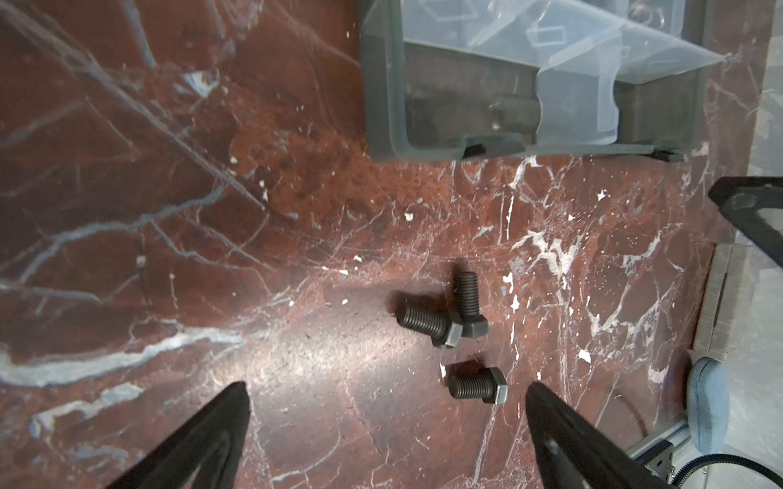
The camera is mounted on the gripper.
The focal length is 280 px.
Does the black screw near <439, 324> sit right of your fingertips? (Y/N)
Y.

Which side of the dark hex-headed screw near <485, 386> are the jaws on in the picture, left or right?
left

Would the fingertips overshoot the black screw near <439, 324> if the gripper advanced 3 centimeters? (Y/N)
N.

